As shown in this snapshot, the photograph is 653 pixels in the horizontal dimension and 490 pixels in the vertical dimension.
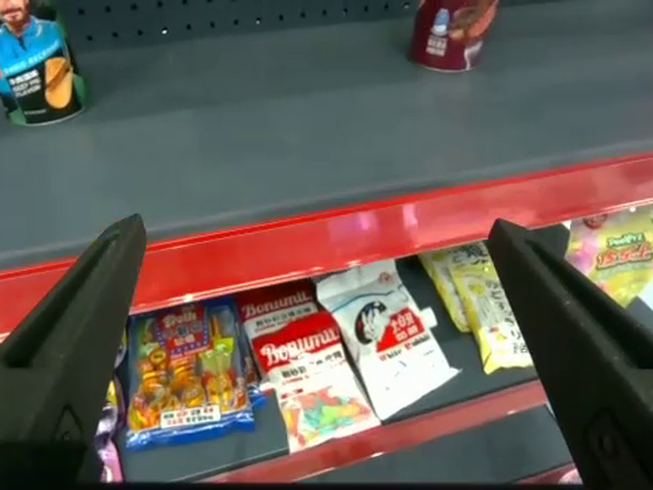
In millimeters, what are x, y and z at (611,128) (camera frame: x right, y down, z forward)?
(203, -83, 337)

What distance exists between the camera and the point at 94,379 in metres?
0.085

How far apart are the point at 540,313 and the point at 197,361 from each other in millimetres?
537

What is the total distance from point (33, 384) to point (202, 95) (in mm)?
331

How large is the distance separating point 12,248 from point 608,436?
268mm

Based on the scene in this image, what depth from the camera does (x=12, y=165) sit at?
0.924 ft

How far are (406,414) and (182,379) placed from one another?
0.298 metres

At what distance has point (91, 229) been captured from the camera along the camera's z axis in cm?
24.0

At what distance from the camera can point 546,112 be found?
1.157 ft

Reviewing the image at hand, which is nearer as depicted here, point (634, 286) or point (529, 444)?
point (634, 286)

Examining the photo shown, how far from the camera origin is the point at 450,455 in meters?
0.889

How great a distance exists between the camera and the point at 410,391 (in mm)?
600

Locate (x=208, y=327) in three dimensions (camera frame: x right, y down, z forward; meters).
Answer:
(-0.168, 0.118, 0.612)

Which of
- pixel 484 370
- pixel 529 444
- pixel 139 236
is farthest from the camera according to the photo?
pixel 529 444

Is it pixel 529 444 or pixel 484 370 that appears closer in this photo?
pixel 484 370

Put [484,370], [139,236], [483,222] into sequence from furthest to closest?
[484,370] > [483,222] > [139,236]

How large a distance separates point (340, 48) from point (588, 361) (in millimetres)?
408

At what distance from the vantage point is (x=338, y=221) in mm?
269

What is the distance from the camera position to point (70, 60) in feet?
1.028

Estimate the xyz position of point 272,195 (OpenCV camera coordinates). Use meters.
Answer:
(-0.033, -0.029, 0.267)

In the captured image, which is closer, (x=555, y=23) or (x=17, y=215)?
(x=17, y=215)

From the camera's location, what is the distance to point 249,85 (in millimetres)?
375

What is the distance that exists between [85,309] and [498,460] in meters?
0.985
